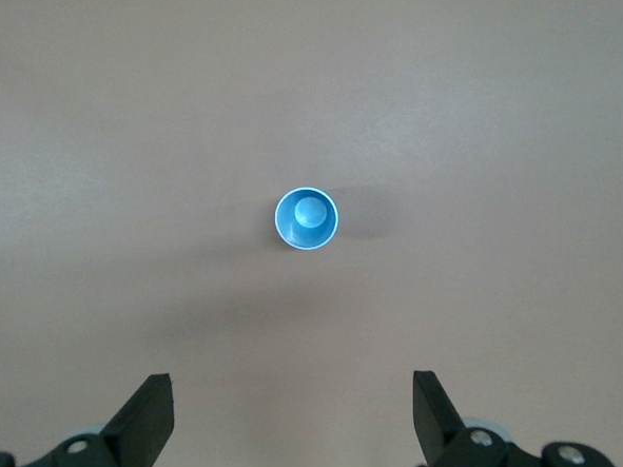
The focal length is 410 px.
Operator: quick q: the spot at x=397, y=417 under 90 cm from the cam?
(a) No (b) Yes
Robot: b
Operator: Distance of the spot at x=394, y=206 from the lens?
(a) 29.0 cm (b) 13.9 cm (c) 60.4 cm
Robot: c
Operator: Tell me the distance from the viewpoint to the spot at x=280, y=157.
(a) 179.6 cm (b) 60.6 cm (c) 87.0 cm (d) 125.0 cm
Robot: b
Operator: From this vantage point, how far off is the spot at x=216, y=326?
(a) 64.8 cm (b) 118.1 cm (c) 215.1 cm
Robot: a
